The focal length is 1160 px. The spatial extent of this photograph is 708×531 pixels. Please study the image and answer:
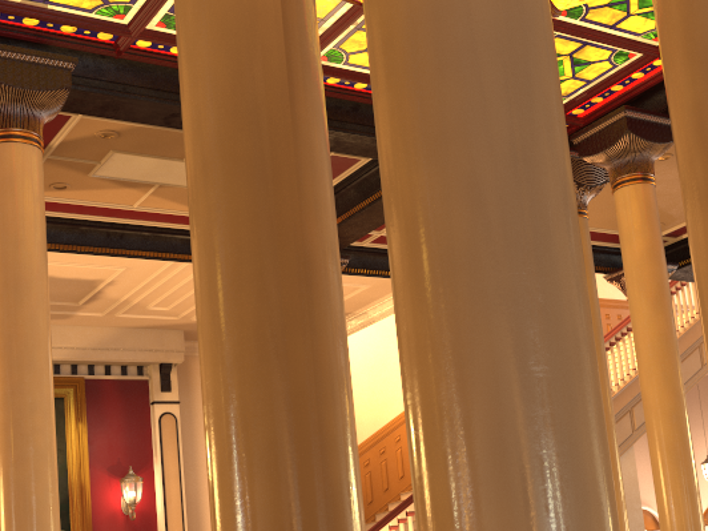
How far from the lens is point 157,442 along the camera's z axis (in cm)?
1607

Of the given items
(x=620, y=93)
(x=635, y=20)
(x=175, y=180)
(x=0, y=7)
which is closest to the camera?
(x=0, y=7)

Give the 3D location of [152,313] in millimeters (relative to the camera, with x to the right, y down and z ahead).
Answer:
(-2588, 648, 15475)

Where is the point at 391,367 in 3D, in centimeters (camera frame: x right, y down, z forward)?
(67, 168, 1887)

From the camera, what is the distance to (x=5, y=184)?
755cm

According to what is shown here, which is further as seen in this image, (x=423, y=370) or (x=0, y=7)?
(x=0, y=7)

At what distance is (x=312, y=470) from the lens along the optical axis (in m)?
2.54

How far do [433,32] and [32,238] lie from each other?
19.2 ft

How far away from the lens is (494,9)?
6.75ft

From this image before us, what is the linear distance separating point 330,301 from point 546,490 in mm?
1013

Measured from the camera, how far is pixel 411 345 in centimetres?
198

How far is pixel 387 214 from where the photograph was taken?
2.10 metres

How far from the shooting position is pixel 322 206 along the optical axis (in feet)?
9.14

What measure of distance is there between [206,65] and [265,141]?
0.81ft

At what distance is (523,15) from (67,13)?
6312 millimetres

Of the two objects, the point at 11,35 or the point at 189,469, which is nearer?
the point at 11,35

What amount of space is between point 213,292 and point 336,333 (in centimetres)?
29

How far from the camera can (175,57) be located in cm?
858

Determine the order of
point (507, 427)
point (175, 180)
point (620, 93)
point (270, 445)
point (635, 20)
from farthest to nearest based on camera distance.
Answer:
point (175, 180), point (620, 93), point (635, 20), point (270, 445), point (507, 427)

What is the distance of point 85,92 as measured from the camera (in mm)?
8355

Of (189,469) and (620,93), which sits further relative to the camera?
(189,469)

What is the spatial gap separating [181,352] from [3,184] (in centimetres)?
898

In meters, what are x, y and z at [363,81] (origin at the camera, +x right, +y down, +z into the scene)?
(0.08, -1.39, 9.09)
